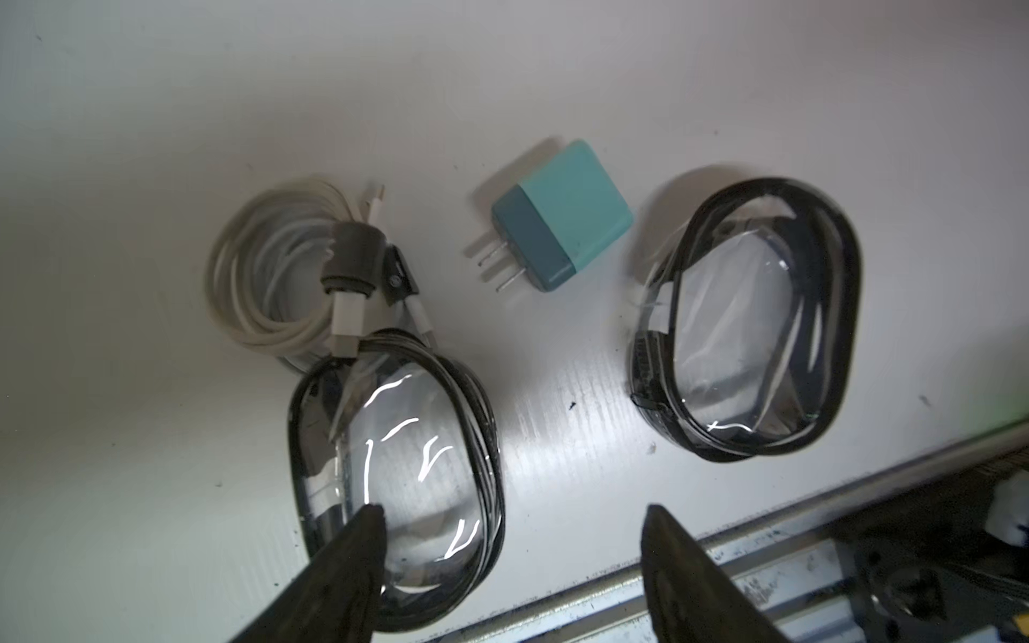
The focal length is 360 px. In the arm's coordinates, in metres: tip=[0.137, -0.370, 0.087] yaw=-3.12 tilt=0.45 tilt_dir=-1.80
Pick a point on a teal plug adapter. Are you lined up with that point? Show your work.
Teal plug adapter: pixel (563, 216)
Going straight down, the gripper lands at: (496, 438)
Offset right in the image ~ 0.025 m
Offset up in the image ~ 0.086 m
Image right, in the arm's axes = (cos(yaw), sin(yaw)) = (cos(-3.12), sin(-3.12)) = (-1.000, -0.022)
Image up, in the arm's axes = (-sin(yaw), cos(yaw)) = (0.022, -1.000)
Move = offset right * image right + offset up * image up = 0.025 * (-1.000, -0.022) + 0.086 * (0.022, -1.000) = (-0.023, -0.087) m
Target = tip + move = (0.137, -0.370) + (-0.023, -0.087) = (0.114, -0.457) m
Distance to move = sqrt((-0.023)**2 + (-0.087)**2) = 0.090 m
Lined up (within 0.02 m)? 0.090 >= 0.02, so no
